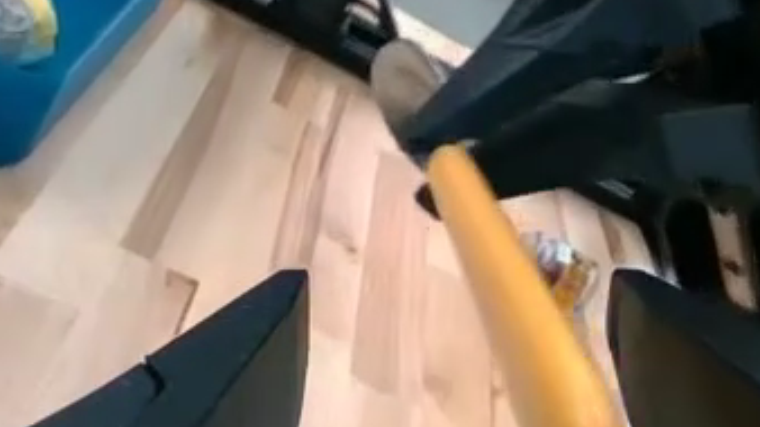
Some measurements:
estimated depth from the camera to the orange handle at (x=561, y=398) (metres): 0.071
